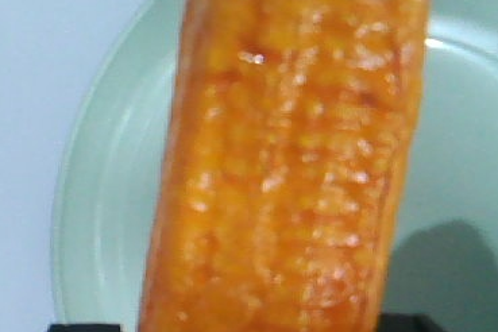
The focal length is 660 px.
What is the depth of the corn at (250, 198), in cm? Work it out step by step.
Actual size: about 3.3 cm
Edge pixels: (162, 185), (394, 221)
Apparent size = sqrt((394 - 162)^2 + (221 - 185)^2) = 235 px
Distance from the camera = focal length * actual size / apparent size = 660 * 3.3 / 235 = 9.3 cm
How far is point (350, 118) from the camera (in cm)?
9.0
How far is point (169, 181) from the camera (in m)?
0.095
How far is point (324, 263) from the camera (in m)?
0.090
